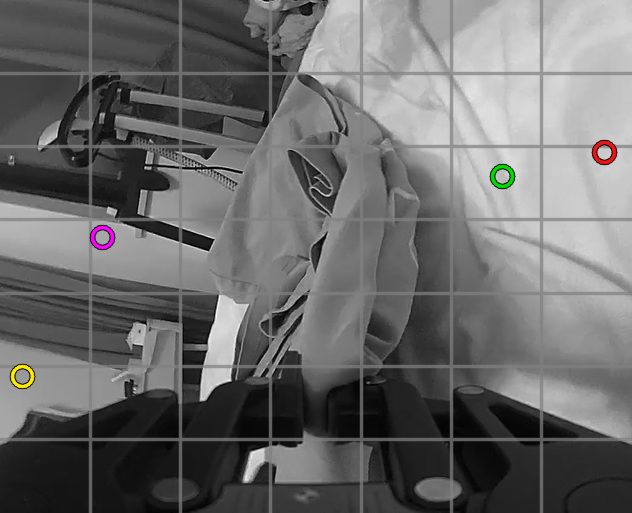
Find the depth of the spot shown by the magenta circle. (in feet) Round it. 6 ft.
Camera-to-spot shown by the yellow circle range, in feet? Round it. 6 ft.
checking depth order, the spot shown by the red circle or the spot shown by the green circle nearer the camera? The spot shown by the red circle.
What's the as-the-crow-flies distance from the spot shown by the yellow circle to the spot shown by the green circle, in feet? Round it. 7 ft.
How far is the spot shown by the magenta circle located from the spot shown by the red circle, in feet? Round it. 6 ft.
